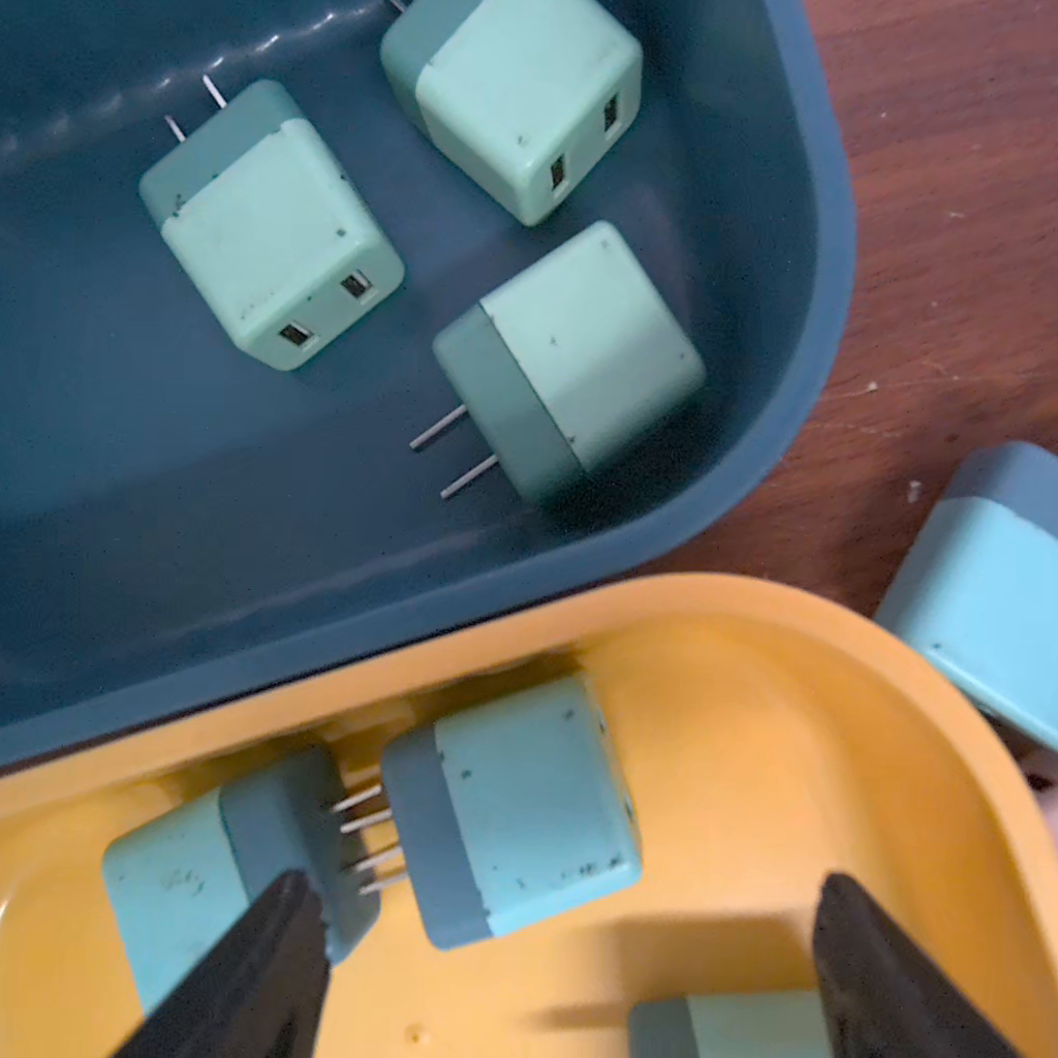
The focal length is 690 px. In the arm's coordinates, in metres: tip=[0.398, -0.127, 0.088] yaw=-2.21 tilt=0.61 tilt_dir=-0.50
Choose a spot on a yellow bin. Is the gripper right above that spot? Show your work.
Yellow bin: pixel (797, 732)
Spot straight below the gripper: (579, 791)
Error right in the picture: about 0.048 m
Error up in the picture: about 0.008 m
Picture right, in the arm's axes = (cos(yaw), sin(yaw)) = (cos(-2.21), sin(-2.21)) = (-0.597, -0.803)
Picture up, in the arm's axes = (-sin(yaw), cos(yaw)) = (0.803, -0.597)
Move = error right * picture right + error up * picture up = 0.048 * (-0.597, -0.803) + 0.008 * (0.803, -0.597) = (-0.022, -0.043) m
Goal = tip + move = (0.398, -0.127) + (-0.022, -0.043) = (0.376, -0.170) m
Length of the move = sqrt((-0.022)^2 + (-0.043)^2) = 0.048 m
Lined up (within 0.02 m)? 0.048 >= 0.02, so no
